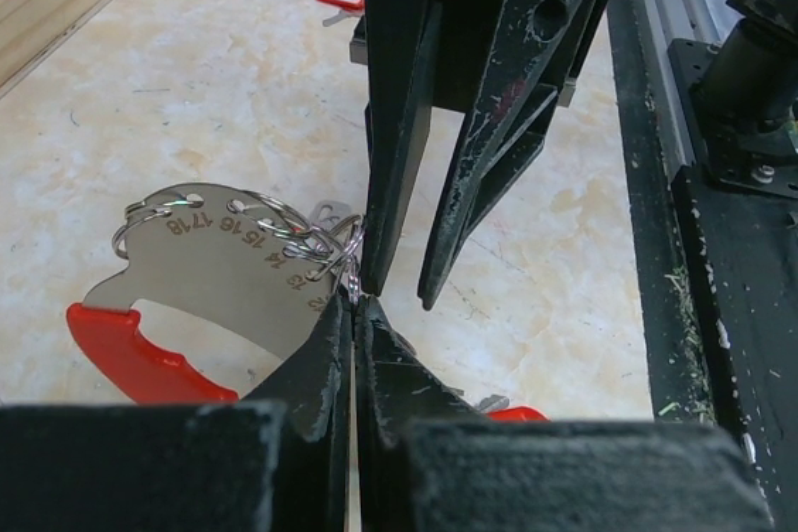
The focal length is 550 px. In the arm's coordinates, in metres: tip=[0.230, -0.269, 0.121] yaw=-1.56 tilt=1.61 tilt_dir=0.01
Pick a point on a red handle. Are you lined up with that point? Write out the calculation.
Red handle: pixel (152, 374)
Where the gripper would land if it went straight down: (344, 464)
Error right in the picture ≈ -0.061 m
Error up in the picture ≈ -0.003 m
Picture right, in the arm's axes = (cos(yaw), sin(yaw)) = (cos(-1.56), sin(-1.56)) = (0.011, -1.000)
Picture up, in the arm's axes = (-sin(yaw), cos(yaw)) = (1.000, 0.011)
Move = error right × picture right + error up × picture up = -0.061 × (0.011, -1.000) + (-0.003) × (1.000, 0.011) = (-0.004, 0.061) m
New position = tip + move = (0.230, -0.269) + (-0.004, 0.061) = (0.226, -0.208) m
Length of the move = √((-0.004)² + 0.061²) = 0.061 m
Lined up (within 0.02 m)? 0.061 ≥ 0.02, so no
